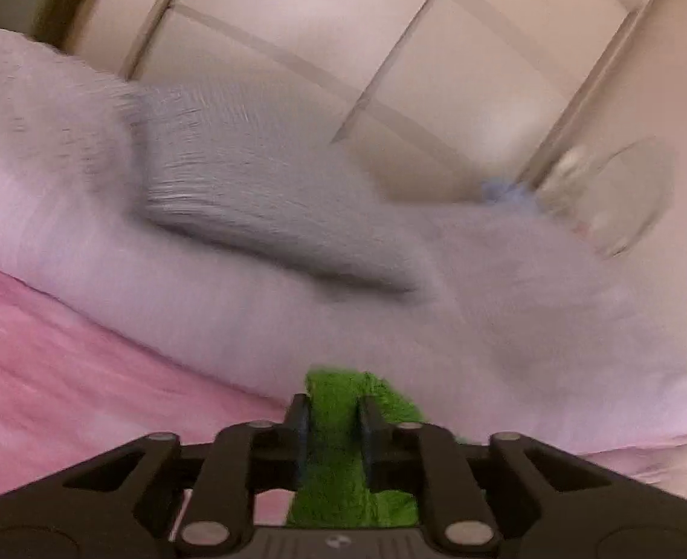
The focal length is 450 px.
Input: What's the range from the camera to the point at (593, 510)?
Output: Its depth is about 2.3 inches.
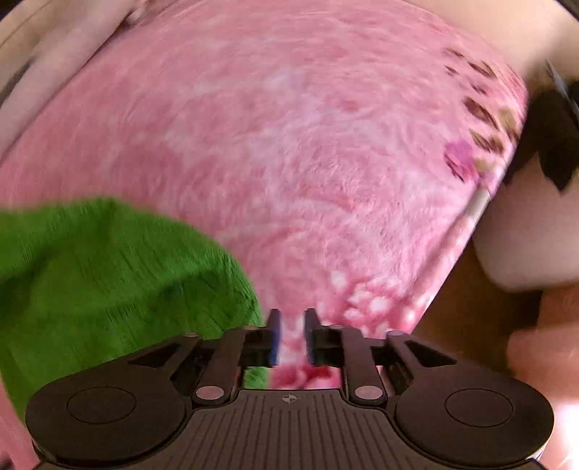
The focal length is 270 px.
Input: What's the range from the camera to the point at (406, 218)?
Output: Its depth is about 10.1 inches.
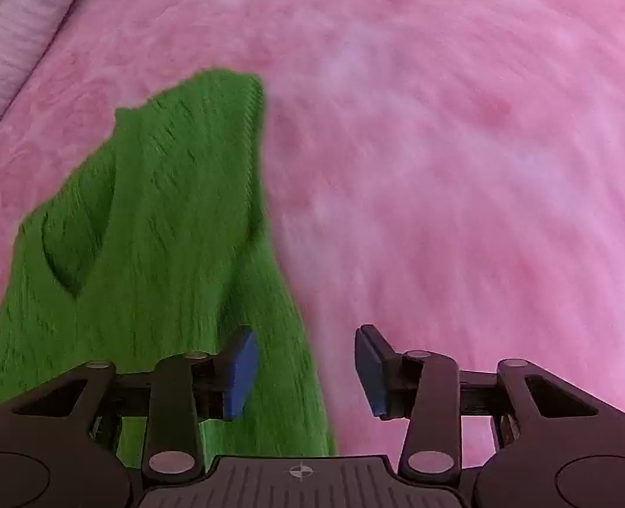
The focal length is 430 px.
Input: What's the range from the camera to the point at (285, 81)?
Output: Its depth is about 10.6 inches.
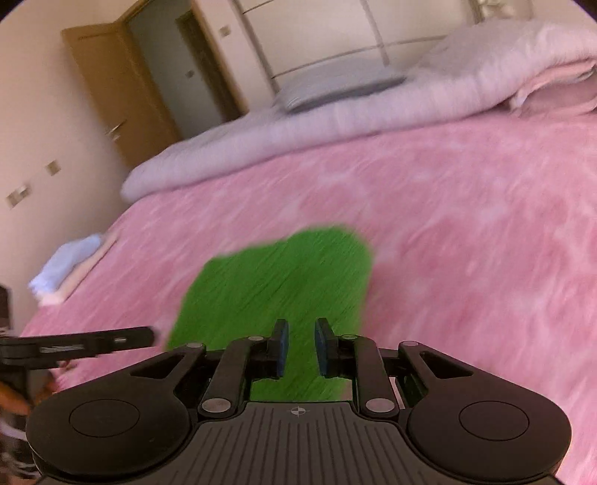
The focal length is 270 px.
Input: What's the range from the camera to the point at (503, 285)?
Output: Its depth is about 8.0 inches.
